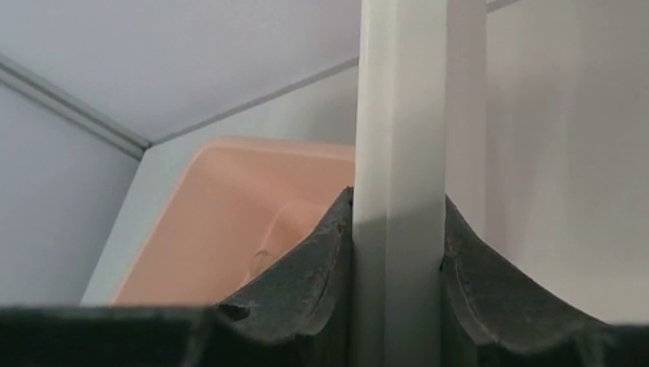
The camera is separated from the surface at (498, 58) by fifty-three centimetres.
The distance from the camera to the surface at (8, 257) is eighty-nine centimetres.
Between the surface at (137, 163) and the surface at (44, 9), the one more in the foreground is the surface at (44, 9).
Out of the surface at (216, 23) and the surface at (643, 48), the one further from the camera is the surface at (216, 23).
